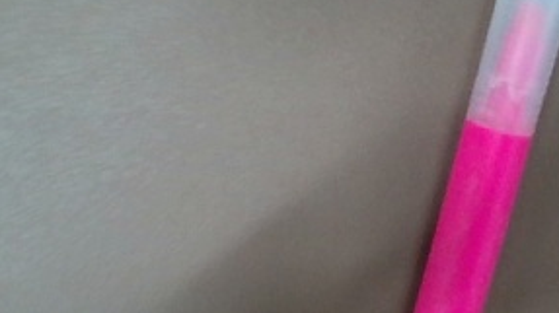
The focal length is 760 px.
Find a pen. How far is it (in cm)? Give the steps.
Location: (466, 298)
Edge pixels: (436, 220), (504, 238)
Size in pixels = sqrt((504 - 436)^2 + (238 - 220)^2) = 70 px
True size ≈ 1.6 cm
Distance from the camera = focal length * true size / size in pixels = 760 * 1.6 / 70 = 17.4 cm
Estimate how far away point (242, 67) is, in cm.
16.7
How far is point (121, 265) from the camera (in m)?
0.182
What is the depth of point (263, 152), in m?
0.174
